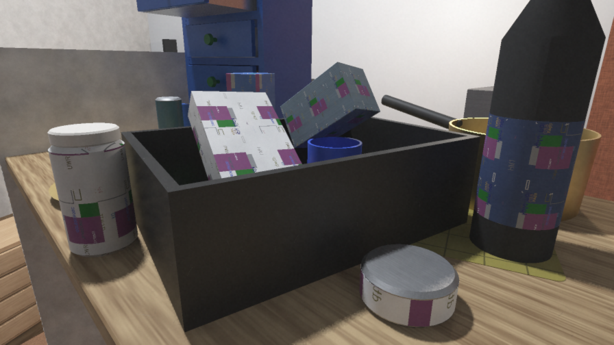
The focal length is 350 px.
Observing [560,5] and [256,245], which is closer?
[256,245]

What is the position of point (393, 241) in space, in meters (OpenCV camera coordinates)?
(0.098, 0.079, 0.400)

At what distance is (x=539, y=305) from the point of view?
317mm

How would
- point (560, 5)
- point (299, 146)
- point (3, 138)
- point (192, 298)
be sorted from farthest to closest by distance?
point (3, 138)
point (299, 146)
point (560, 5)
point (192, 298)

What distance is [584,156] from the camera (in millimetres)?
460

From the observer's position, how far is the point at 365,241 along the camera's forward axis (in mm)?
374

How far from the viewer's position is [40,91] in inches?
31.77

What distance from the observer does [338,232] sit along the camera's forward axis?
0.348m

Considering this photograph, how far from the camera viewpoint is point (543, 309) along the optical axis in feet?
1.026

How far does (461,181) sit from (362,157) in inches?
7.12

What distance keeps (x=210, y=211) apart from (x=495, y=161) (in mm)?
303

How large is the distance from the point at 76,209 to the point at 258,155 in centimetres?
19.7

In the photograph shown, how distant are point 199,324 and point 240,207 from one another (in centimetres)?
10.3

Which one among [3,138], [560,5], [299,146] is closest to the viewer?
[560,5]

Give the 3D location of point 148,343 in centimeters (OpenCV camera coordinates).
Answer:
(-12.2, 13.2, 27.0)

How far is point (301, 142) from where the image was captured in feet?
1.729

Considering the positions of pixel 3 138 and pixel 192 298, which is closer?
pixel 192 298

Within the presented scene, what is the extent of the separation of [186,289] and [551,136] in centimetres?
36.2

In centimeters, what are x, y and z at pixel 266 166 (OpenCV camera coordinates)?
(-4.2, -0.6, 37.1)

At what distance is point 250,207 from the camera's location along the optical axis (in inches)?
11.21

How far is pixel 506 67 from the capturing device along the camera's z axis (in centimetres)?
35.8

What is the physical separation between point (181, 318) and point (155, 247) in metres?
0.095

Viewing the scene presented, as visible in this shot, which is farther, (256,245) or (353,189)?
(353,189)
